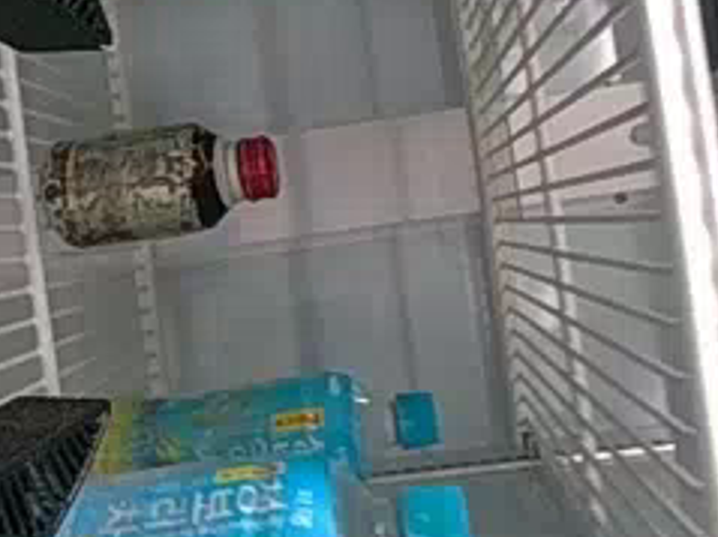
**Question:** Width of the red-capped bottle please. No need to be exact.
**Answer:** 6 centimetres

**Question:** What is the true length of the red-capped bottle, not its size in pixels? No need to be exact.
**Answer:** 13 centimetres

